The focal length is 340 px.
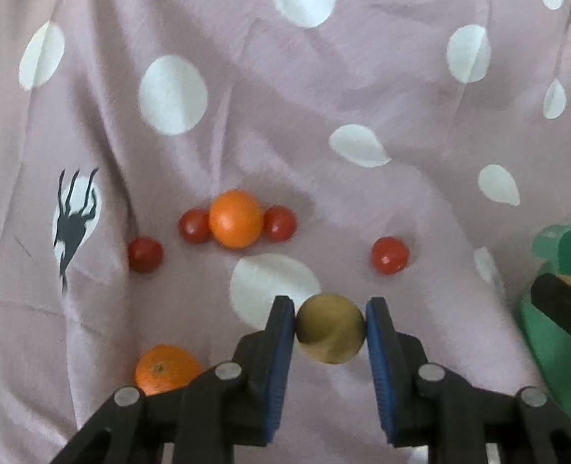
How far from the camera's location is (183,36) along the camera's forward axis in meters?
0.266

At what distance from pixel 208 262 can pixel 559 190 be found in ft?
1.530

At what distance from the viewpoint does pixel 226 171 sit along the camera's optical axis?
0.287m

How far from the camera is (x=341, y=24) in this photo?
28.0 centimetres

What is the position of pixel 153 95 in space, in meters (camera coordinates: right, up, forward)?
(-0.117, 0.115, 0.261)

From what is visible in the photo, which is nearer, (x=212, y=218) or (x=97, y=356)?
(x=97, y=356)

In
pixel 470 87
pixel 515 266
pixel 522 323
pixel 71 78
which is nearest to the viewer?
pixel 522 323

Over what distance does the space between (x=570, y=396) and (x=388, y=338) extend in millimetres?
186

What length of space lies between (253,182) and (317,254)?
0.084 metres

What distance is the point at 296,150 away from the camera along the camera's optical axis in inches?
12.34

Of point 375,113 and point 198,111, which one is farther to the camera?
point 375,113

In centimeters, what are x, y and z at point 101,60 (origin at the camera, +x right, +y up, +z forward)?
(-16.0, 13.9, 22.9)

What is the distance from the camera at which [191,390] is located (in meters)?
0.073

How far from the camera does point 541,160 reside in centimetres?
37.6

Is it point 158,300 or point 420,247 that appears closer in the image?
point 158,300

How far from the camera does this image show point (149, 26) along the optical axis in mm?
247

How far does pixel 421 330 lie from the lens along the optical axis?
235 mm

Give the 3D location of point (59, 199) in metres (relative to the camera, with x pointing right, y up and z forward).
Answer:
(-0.189, 0.025, 0.237)

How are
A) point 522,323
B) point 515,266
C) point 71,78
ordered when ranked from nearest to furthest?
point 522,323, point 71,78, point 515,266

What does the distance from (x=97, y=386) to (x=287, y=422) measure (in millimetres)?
115

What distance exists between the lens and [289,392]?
0.200 meters

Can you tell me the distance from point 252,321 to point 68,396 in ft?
0.479

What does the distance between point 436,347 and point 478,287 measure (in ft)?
0.186
